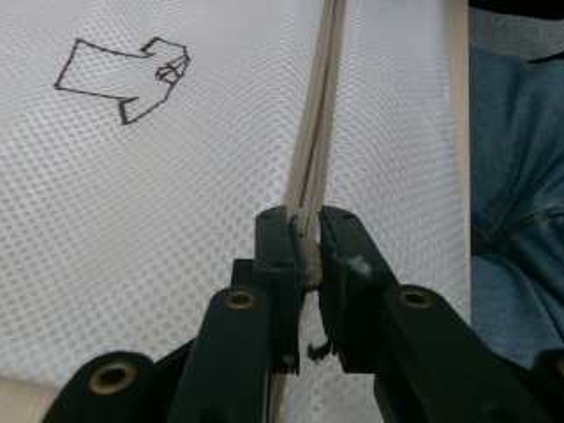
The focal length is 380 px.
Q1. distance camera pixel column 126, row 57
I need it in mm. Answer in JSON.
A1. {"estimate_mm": 204}

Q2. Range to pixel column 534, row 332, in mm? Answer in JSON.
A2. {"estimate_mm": 238}

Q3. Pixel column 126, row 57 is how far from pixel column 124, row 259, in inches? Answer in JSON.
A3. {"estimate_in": 4.6}

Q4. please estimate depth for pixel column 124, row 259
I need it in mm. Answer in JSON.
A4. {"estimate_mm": 153}

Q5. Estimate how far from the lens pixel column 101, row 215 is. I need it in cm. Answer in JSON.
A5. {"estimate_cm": 16.2}

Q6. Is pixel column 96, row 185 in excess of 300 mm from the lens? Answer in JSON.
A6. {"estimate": false}

